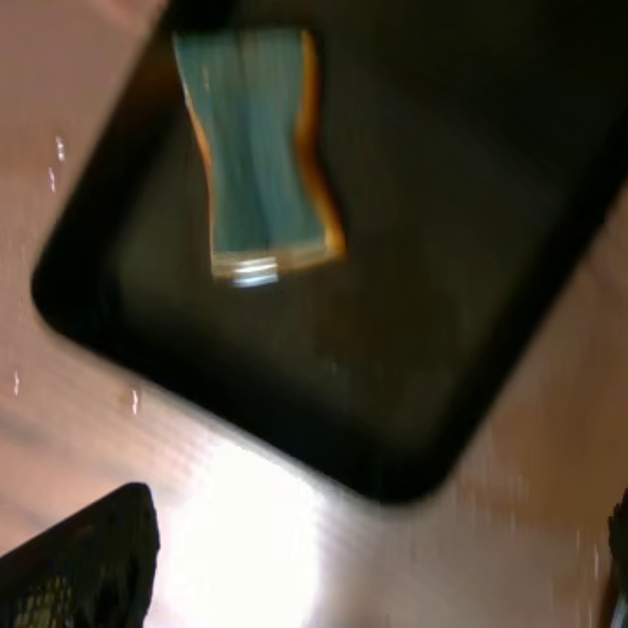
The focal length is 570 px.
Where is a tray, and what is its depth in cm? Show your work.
Position in the image: (494, 96)
Edge pixels: (150, 38), (573, 264)
Apparent span = √((573 - 150)² + (264 - 38)²) = 480 px
Real span ≈ 20.0 cm
Depth = focal length · real span / apparent span = 570 · 20.0 / 480 = 23.8 cm
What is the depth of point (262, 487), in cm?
27.4
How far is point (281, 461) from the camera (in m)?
0.272
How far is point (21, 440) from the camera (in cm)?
27.2
